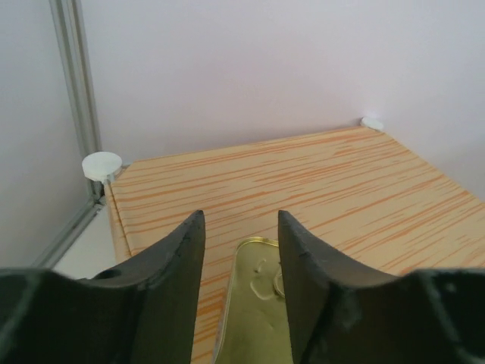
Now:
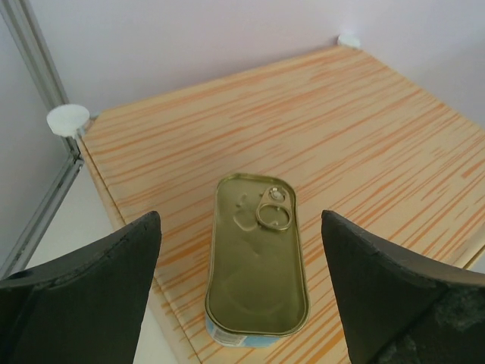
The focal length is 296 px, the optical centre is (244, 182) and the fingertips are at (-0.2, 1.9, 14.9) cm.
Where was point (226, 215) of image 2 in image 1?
[243, 280]
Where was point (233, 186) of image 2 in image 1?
[252, 250]
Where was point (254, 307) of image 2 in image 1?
out of view
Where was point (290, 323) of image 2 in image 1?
out of view
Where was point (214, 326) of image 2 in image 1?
out of view
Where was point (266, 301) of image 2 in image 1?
out of view
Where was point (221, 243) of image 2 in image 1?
[235, 309]
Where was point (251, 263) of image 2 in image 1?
[264, 336]
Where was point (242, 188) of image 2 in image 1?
[261, 253]
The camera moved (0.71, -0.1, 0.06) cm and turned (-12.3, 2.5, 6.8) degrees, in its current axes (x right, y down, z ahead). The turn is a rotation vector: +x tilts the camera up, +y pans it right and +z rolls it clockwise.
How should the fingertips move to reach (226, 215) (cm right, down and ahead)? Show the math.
Same point in image 1: (243, 280)
Lens distortion: small
Corrected for the turn = (243, 280) rotated by (12.3, -2.5, -6.8) degrees = (238, 214)
Parallax in x = 238 − 226 = 12 px
Pixels from centre = 238 − 244 = -6 px
Depth = (focal length × move right − pixels from centre × move ahead) ÷ parallax = (296 × 0.71 − (-6) × 0.06) ÷ 12 = (210.16 − (-0.36)) ÷ 12 = 210.52 ÷ 12 = 17.5 cm
Right of the camera = (x − centre x) × depth ÷ focal length = (226 − 244) × 17.5 ÷ 296 = -1.1 cm
Down from the camera = (y − centre y) × depth ÷ focal length = (215 − 182) × 17.5 ÷ 296 = 2.0 cm
Offset = (right, down, depth) − fingertips = (-1.1, 2.0, 17.5) − (-0.2, 1.9, 14.9) = (-0.9, 0.1, 2.6) cm
Would closing now pinch that exact spot? no
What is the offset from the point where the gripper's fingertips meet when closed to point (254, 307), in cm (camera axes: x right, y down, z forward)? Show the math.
Same point in image 1: out of view, so can't triangulate
Estimated depth ≈ 15.1 cm
Right of the camera = (x − centre x) × depth ÷ focal length = (254 − 244) × 15.1 ÷ 296 = 0.5 cm
Down from the camera = (y − centre y) × depth ÷ focal length = (307 − 182) × 15.1 ÷ 296 = 6.4 cm
Offset = (right, down, depth) − fingertips = (0.5, 6.4, 15.1) − (-0.2, 1.9, 14.9) = (0.7, 4.5, 0.2) cm
Would closing now pinch that exact spot? no
